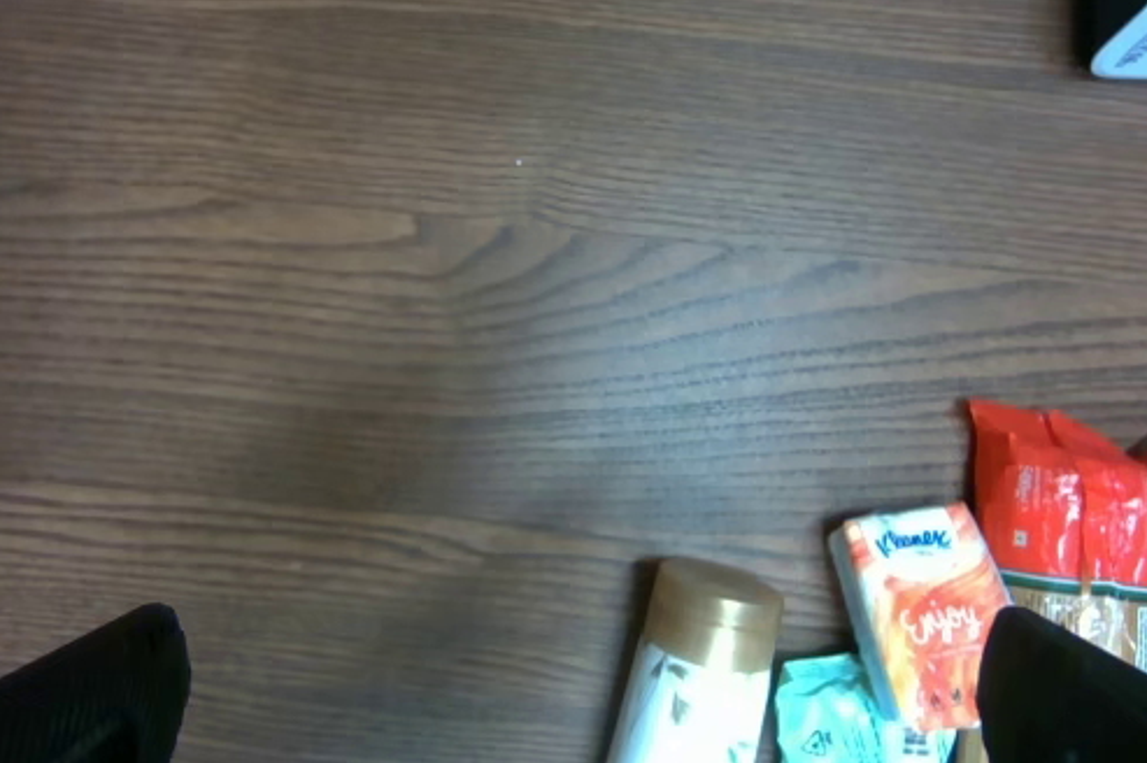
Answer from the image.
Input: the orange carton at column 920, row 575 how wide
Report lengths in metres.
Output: Probably around 0.06 metres.
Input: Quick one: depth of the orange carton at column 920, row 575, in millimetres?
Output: Maybe 280 millimetres.
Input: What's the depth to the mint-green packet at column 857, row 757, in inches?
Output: It's 11 inches away.
